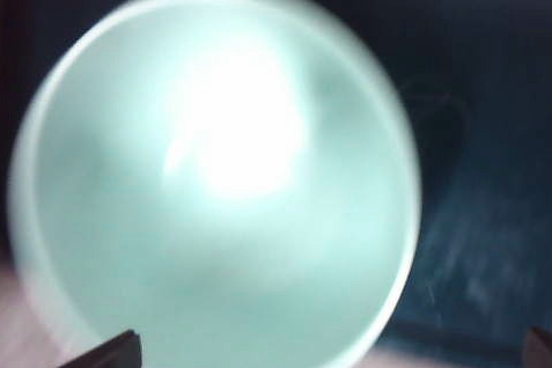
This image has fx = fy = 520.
How should I move — left/right, up/down — so the gripper aims at the dark plate at [531, 176]? Round it.
Right 7cm, then up 2cm.
How far is the mint-teal bowl at [213, 193] in front of your fingers, counting only the gripper's forward direction? Round it.
9cm.
Measure the sideways offset of the mint-teal bowl at [213, 193] from the jaws. Round it.
Left 5cm.
